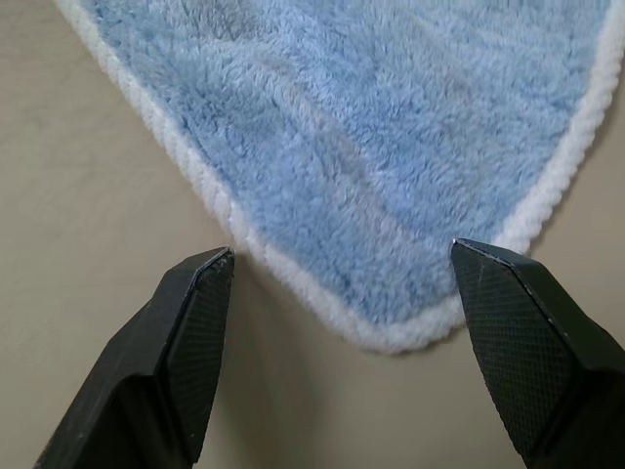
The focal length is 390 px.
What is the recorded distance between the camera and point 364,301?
97mm

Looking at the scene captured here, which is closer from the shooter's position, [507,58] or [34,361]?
[34,361]

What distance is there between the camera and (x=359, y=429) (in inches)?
3.56

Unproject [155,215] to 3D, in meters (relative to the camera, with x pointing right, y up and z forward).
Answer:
(-0.041, 0.005, 0.105)

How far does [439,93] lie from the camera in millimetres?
118

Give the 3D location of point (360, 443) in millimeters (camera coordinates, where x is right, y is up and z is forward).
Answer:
(13, -49, 90)

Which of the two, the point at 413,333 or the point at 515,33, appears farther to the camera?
the point at 515,33

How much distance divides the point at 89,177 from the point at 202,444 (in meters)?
0.080

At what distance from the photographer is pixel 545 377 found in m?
0.064

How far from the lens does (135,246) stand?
10.2 centimetres

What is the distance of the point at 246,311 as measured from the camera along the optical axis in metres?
0.099

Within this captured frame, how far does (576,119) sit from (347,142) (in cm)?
7.6

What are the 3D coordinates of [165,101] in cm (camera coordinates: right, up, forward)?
(-4.0, 3.8, 10.9)

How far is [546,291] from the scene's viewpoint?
0.070m

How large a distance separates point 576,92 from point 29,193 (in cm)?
17.1

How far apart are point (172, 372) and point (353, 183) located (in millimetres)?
66

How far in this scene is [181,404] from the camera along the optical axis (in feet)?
0.208

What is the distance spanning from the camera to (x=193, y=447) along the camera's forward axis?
0.068m

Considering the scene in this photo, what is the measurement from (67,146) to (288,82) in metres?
0.068

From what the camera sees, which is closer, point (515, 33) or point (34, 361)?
point (34, 361)

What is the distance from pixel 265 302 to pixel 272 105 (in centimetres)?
5.5
